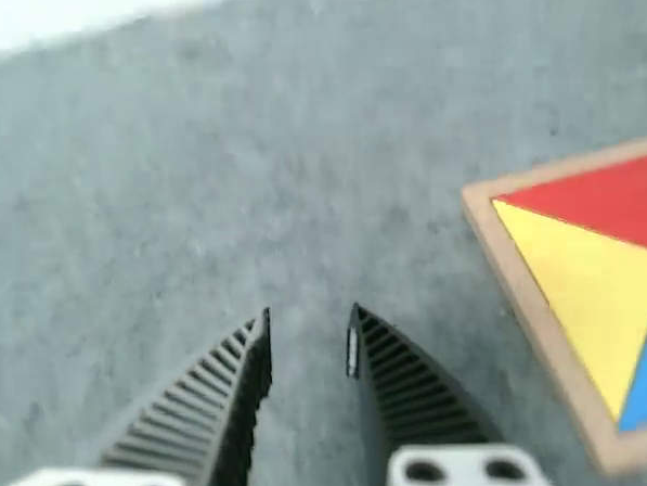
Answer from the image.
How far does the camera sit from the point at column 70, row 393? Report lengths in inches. approx. 7.4 in
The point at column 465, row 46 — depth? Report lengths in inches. approx. 10.7 in
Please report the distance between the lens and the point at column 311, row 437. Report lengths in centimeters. approx. 17.2 cm
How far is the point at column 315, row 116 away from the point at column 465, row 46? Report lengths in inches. approx. 3.6 in
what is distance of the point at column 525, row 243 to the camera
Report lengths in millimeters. approx. 198 mm
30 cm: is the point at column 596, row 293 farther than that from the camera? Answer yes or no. no
